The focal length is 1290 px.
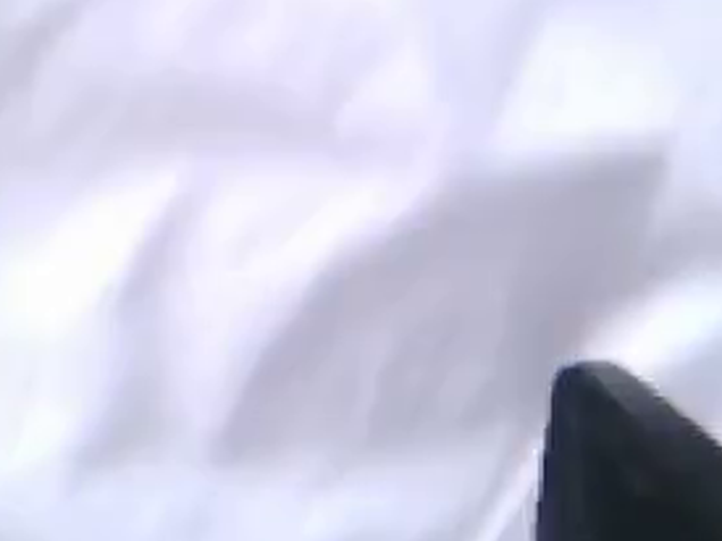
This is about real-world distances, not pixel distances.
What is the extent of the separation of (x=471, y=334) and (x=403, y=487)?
0.127ft

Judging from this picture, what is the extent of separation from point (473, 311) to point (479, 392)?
0.74 inches

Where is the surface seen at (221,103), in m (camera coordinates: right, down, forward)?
(-0.033, -0.040, 0.310)

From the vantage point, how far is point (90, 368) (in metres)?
0.30

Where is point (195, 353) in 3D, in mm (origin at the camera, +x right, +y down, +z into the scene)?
(-39, 20, 309)

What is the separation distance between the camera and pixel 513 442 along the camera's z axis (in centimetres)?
31.7

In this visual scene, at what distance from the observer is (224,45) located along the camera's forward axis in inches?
12.25

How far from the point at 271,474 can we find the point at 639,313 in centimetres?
9.4

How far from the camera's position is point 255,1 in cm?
31.3

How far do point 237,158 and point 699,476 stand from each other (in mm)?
220

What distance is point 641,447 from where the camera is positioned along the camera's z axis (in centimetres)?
10.4

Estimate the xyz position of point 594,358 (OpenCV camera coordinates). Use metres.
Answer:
(0.054, 0.020, 0.318)

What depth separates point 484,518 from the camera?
315 mm

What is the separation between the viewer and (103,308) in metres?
0.30

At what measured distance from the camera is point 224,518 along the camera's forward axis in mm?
309

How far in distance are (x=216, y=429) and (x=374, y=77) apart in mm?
92

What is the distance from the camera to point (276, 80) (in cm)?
31.3

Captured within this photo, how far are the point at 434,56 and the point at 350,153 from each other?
32 mm
